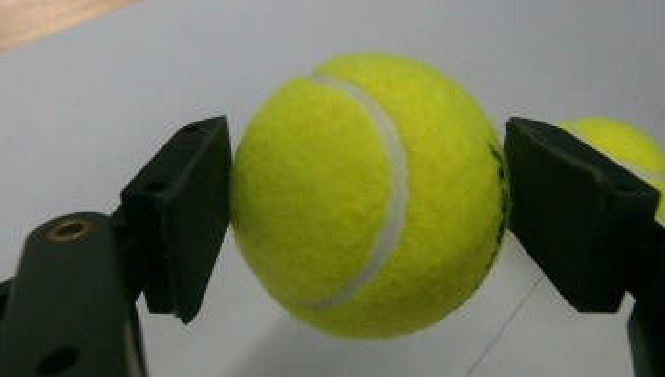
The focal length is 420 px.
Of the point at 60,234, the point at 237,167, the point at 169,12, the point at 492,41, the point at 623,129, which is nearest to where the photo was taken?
the point at 60,234

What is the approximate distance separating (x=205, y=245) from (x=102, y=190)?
0.471ft

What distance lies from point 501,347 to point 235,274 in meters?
0.125

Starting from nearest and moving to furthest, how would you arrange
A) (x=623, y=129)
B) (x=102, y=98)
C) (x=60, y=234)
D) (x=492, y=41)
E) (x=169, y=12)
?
(x=60, y=234) → (x=623, y=129) → (x=102, y=98) → (x=169, y=12) → (x=492, y=41)

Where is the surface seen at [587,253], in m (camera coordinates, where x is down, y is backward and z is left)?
(0.013, -0.080, -0.050)

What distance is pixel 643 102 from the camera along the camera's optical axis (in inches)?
11.44

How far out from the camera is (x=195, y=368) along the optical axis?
0.555ft

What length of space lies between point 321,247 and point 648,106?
0.313 m

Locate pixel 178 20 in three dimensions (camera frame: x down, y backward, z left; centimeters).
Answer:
(-11.3, -27.7, 10.4)

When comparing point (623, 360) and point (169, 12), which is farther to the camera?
point (169, 12)

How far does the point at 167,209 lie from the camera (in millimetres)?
74

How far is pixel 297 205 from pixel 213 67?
198 mm

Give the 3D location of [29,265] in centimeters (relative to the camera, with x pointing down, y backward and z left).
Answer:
(1.2, -6.5, 4.7)

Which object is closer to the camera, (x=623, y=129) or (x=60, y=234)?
(x=60, y=234)

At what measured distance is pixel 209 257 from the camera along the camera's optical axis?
0.306 ft

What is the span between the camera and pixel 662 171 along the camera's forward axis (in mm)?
175

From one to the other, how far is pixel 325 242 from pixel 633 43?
0.366 metres

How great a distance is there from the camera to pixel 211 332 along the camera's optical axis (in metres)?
0.177

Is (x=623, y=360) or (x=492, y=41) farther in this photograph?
(x=492, y=41)

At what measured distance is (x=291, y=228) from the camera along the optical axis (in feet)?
0.295

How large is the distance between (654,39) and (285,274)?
0.391 m

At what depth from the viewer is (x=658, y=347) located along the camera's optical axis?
0.068m

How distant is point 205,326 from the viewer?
178mm
